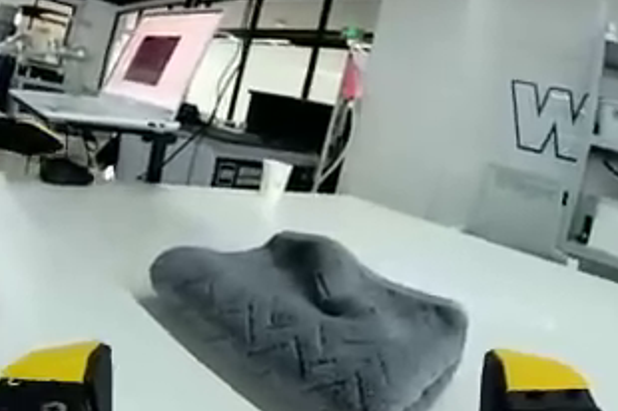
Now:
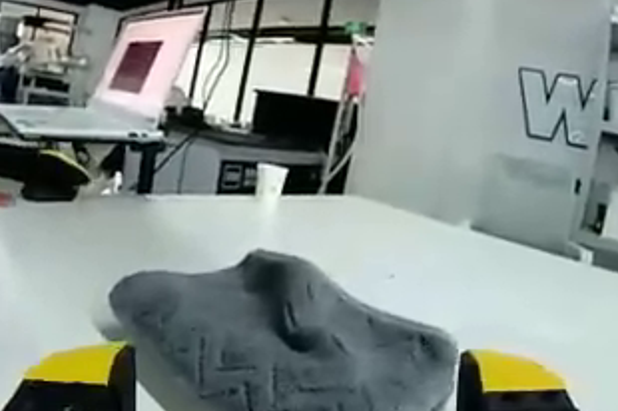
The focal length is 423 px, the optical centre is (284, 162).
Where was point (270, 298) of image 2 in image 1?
[301, 272]
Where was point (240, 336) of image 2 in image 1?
[283, 300]
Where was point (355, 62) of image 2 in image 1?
[352, 67]
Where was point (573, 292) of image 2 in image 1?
[564, 293]
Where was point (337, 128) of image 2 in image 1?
[331, 131]
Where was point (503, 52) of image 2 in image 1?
[498, 64]
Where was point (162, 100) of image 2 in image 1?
[179, 93]
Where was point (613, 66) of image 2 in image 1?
[604, 82]
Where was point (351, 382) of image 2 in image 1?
[386, 336]
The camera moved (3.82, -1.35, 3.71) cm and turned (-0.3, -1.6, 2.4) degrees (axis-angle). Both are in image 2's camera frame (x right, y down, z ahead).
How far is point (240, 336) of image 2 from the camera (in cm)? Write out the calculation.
Match in image 1: (283, 300)
Lens distortion: too large to triangulate
Depth ≈ 25.0 cm
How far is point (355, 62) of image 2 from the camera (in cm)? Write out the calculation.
Match in image 1: (352, 67)
Lens distortion: small
Corrected for the turn = (352, 67) rotated by (0.3, 1.6, -2.4) degrees = (360, 61)
Parallax in x = 360 - 355 = 5 px, too small to triangulate
Depth ≈ 287.3 cm
